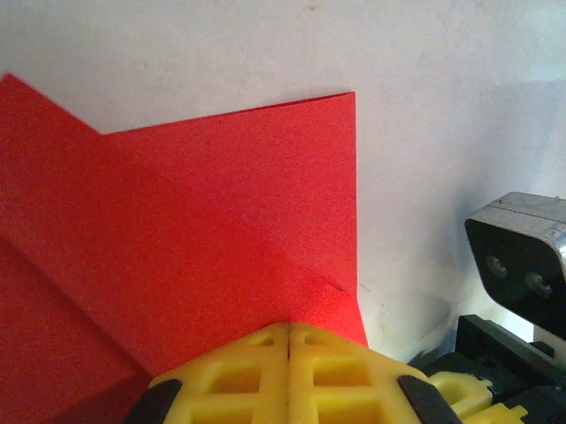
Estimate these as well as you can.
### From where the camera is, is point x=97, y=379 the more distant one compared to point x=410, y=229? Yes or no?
No.

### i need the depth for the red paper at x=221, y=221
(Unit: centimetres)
About 7.0 cm.

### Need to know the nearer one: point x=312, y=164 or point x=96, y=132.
That would be point x=96, y=132.

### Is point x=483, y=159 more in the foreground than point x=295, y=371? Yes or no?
No.

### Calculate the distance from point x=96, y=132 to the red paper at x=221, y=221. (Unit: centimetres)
About 2.7 cm.

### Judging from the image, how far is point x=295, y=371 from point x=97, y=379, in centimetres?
Looks like 3.6 cm.

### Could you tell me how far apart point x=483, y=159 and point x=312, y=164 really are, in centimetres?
10.0 cm

